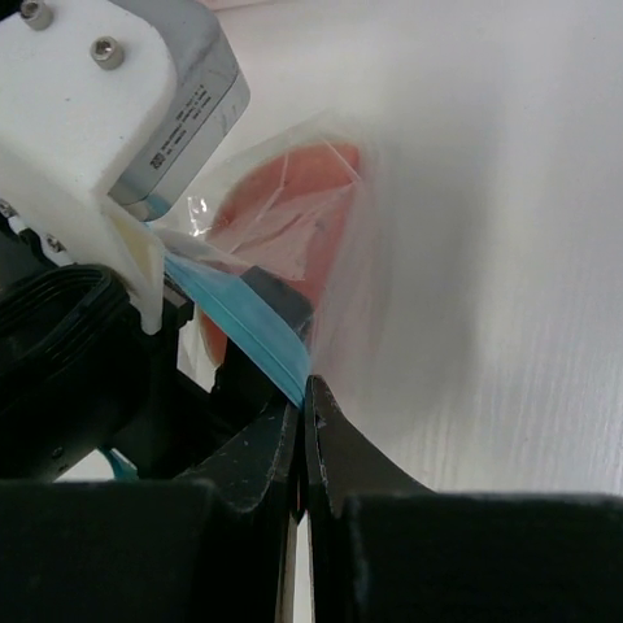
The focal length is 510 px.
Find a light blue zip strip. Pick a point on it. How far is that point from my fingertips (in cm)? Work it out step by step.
Where the fingertips would meet: pixel (302, 385), depth: about 14.9 cm
Light blue zip strip: pixel (232, 305), depth: about 13.0 cm
Forward = object depth - fingertip depth = 13.0 - 14.9 = -1.9 cm
Right of the fingertips: about -1.7 cm
Down from the fingertips: about -2.3 cm
Total distance = sqrt(forward^2 + right^2 + down^2) = sqrt((-1.9)^2 + (-1.7)^2 + (-2.3)^2) = 3.4 cm
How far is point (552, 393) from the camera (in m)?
0.225
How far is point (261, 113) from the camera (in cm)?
30.2
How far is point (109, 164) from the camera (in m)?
0.098
